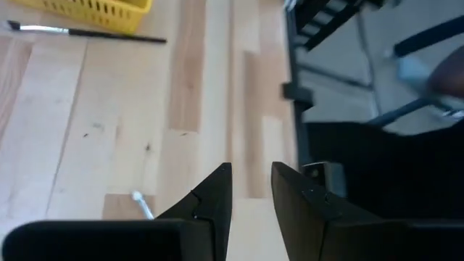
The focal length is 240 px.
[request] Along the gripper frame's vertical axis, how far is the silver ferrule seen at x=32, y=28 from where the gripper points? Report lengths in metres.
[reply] 0.075 metres up
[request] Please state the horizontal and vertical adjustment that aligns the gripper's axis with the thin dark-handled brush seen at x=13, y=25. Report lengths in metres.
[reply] 0.232 metres to the left, 0.078 metres up
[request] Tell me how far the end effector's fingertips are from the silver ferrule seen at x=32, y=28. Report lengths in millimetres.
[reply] 285 millimetres
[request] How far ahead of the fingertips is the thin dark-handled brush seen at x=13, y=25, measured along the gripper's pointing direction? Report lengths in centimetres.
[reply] 16.0 centimetres
